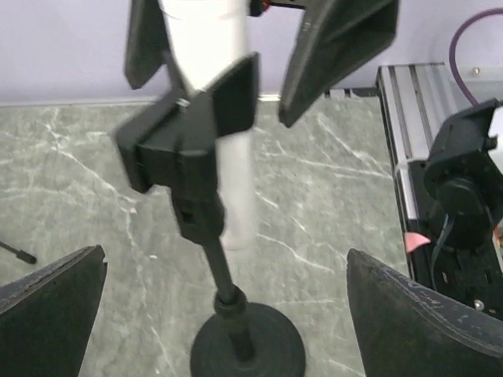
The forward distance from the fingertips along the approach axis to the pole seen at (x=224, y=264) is 4.6 cm.
